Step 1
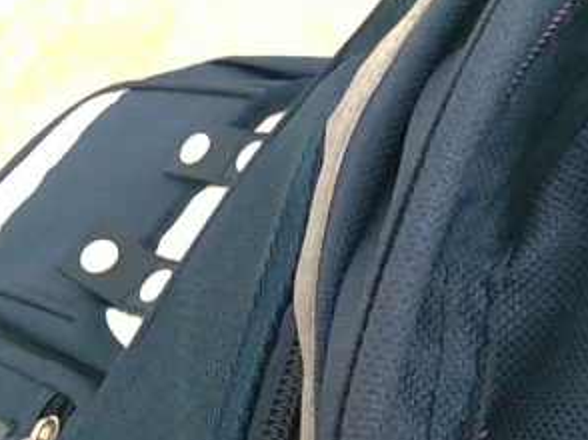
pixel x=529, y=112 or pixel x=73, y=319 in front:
pixel x=529, y=112
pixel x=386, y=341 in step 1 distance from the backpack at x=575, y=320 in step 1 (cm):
2.6
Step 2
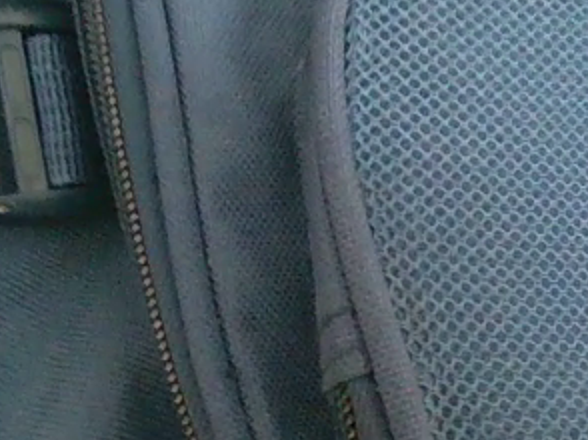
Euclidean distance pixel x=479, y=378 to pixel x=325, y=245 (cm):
2.6
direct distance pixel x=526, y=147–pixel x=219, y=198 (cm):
4.4
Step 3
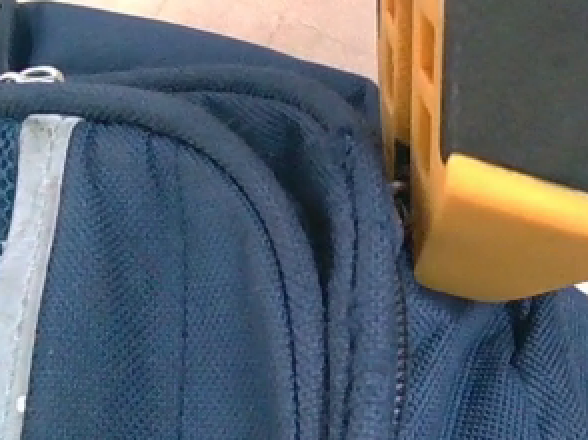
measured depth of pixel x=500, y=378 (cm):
11.7
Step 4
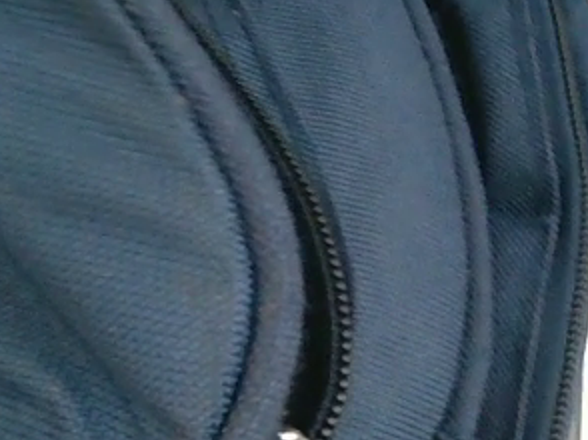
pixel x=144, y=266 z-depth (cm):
7.5
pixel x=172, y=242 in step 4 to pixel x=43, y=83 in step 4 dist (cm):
1.9
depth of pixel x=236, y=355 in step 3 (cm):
11.8
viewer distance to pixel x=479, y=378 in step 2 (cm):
9.8
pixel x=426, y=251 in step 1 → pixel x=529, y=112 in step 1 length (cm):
2.6
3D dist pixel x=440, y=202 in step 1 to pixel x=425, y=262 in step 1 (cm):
0.6
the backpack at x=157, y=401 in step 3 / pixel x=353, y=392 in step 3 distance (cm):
3.9
